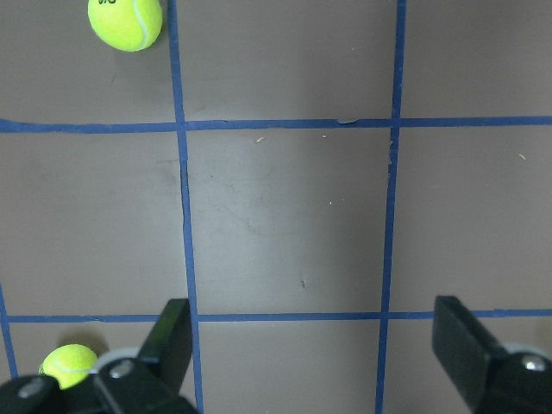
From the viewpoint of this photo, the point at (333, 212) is 47.2 centimetres away.
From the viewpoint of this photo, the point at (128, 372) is 9.7 centimetres away.
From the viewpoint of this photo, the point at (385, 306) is 50.3 centimetres away.
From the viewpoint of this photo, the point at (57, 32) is 42.0 centimetres away.
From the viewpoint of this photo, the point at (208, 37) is 42.4 centimetres away.
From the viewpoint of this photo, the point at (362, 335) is 51.2 centimetres away.
